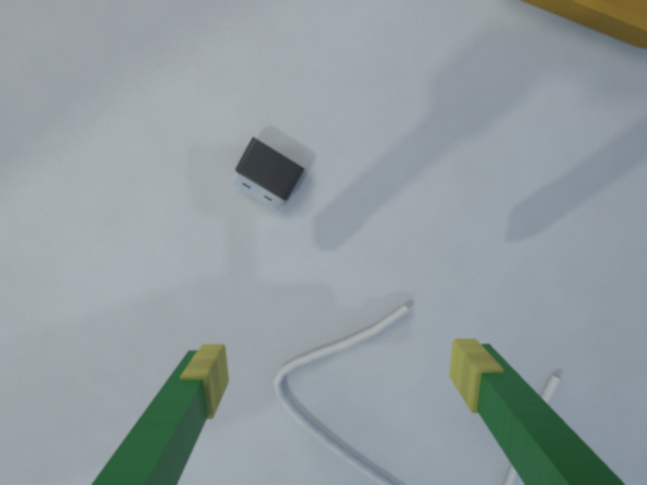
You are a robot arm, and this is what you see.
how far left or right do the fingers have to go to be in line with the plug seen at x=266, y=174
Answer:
0.033 m to the left
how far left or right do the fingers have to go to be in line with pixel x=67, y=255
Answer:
0.142 m to the left
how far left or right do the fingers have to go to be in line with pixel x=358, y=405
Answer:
0.016 m to the right
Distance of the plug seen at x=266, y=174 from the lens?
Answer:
around 0.146 m
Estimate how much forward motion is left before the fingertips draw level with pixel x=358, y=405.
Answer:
around 0.057 m
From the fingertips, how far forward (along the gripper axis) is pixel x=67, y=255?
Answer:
around 0.053 m
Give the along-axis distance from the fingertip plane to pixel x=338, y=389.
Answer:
around 0.056 m
